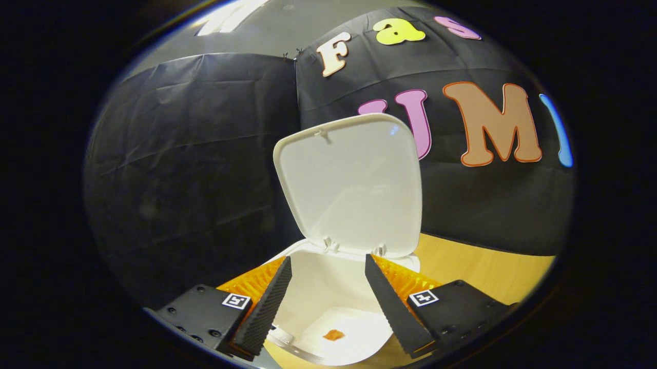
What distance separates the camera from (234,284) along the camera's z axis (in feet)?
0.290

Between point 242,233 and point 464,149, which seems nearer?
point 464,149

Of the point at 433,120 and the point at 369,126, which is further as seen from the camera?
the point at 433,120

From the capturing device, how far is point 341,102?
2.288 feet

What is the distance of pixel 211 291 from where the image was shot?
6.5cm

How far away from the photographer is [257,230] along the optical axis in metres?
0.903

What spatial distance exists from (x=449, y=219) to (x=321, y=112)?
0.861 meters

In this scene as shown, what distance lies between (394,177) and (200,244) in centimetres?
107.8

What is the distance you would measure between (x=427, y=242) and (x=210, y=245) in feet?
3.699

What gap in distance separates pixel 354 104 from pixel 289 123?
46.9 cm

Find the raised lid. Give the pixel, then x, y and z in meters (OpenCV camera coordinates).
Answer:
(349,184), at (0.028, -0.021, 0.196)

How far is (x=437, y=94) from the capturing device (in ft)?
1.171

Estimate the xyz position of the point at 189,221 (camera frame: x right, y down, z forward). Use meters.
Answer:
(-0.793, 0.136, 0.732)

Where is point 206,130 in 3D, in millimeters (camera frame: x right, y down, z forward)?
(-690, -458, 717)

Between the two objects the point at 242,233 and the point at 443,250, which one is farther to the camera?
the point at 242,233

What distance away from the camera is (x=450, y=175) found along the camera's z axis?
1.480 feet

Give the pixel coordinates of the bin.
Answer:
[318, 292]

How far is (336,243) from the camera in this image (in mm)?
249

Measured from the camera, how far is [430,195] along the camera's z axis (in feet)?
1.778
